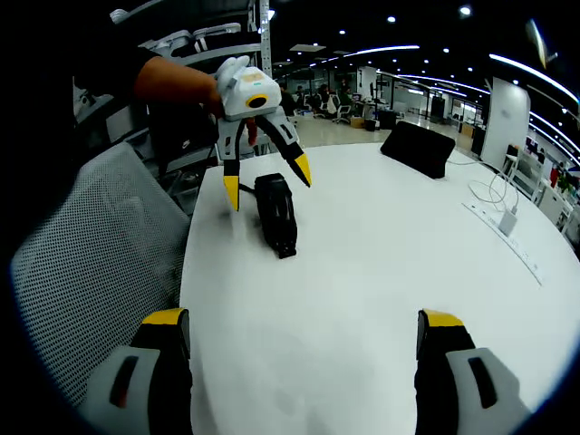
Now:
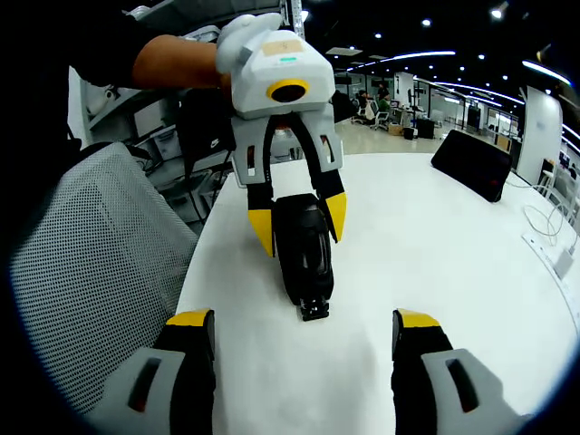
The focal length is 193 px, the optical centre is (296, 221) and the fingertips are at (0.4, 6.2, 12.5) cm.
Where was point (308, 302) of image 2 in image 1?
[281, 244]
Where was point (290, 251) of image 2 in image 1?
[266, 207]
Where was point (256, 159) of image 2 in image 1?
[230, 145]
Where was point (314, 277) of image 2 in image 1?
[284, 223]
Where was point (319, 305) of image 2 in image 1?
[289, 245]
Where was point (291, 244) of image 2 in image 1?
[267, 203]
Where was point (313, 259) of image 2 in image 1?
[282, 210]
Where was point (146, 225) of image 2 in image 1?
[150, 211]
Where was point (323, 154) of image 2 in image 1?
[284, 135]
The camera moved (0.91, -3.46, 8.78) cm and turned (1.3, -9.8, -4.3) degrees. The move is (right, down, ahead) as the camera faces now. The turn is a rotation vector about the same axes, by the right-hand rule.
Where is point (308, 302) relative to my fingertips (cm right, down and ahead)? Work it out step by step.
Match in image 1: (281, 244)
Lens distortion: too large to triangulate
Depth: about 15.8 cm
Right of the camera: about 1.0 cm
Down from the camera: about 7.1 cm
From the fingertips = (right, down, depth) - fingertips = (1.0, 7.1, 15.8) - (0.4, 6.2, 12.5) = (0.6, 0.9, 3.3) cm
Between the fingers? no
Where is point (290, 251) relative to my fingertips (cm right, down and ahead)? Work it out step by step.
Match in image 1: (266, 207)
Lens distortion: small
Without the rotation = (266, 207) rotated by (-1.3, 9.8, 4.3) degrees = (300, 211)
Parallax in y = 211 - 251 = -40 px
Pixels from centre = 211 - 221 = -10 px
Depth = (focal length * move down - pixels from centre * move ahead) / parallax = (193 * (-3.46) - (-10) * 8.78) / (-40) = (-667.78 - (-87.8)) / (-40) = -579.98 / (-40) = 14.5 cm
Right of the camera = (x - centre x) * depth / focal length = (290 - 296) * 14.5 / 193 = -0.5 cm
Down from the camera = (y - centre y) * depth / focal length = (251 - 221) * 14.5 / 193 = 2.3 cm
From the fingertips = (right, down, depth) - fingertips = (-0.5, 2.3, 14.5) - (0.4, 6.2, 12.5) = (-0.9, -3.9, 2.0) cm
Between the fingers? no
